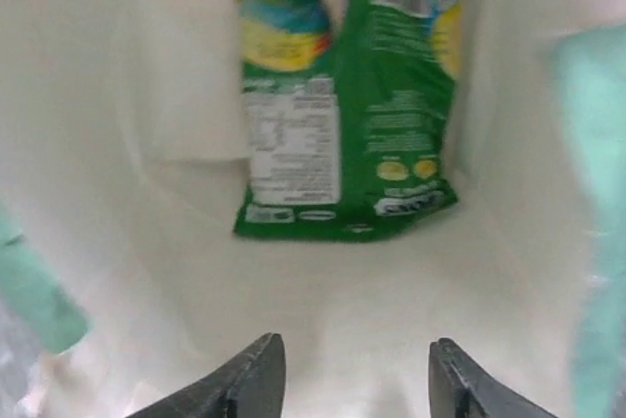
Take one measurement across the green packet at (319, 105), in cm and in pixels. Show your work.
Physical span ≈ 12.0 cm
Opposite edges: (245, 105), (451, 105)
Apparent span = 451 − 245 = 206 px
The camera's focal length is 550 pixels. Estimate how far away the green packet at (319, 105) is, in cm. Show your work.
Depth = focal length × physical span / apparent span = 550 × 12.0 / 206 = 32.0 cm
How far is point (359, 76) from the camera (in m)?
0.31
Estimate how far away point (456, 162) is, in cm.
35.3
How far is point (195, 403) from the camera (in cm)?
9.5
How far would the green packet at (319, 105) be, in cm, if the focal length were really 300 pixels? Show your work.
Depth = focal length × physical span / apparent span = 300 × 12.0 / 206 = 17.5 cm
